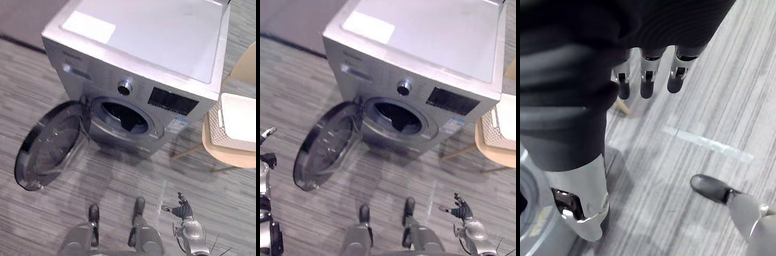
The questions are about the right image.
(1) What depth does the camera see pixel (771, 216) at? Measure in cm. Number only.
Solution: 27.0
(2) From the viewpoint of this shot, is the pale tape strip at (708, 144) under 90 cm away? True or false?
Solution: True
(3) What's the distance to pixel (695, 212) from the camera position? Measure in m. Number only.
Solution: 0.547
